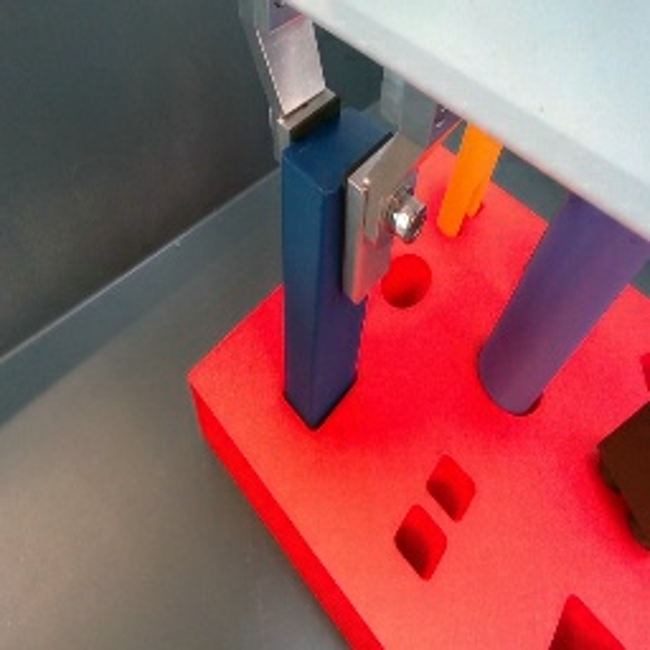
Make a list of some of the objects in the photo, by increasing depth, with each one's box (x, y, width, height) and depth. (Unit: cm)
purple cylinder: [477, 196, 173, 218], 14.2 cm
red foam block: [190, 185, 460, 465], 17.3 cm
orange stick: [437, 124, 66, 112], 22.0 cm

